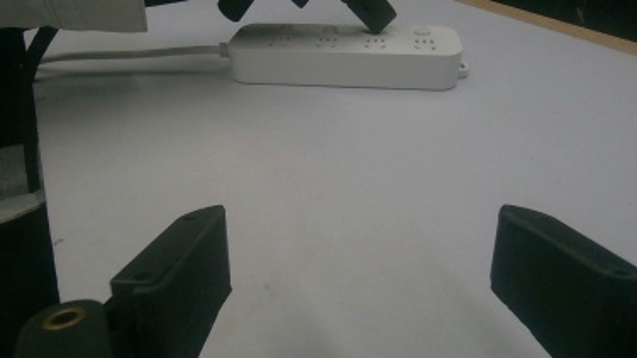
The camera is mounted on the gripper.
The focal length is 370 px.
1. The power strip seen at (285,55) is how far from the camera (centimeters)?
I'd say 31 cm.
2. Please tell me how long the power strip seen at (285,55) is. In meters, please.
It's 0.19 m long.
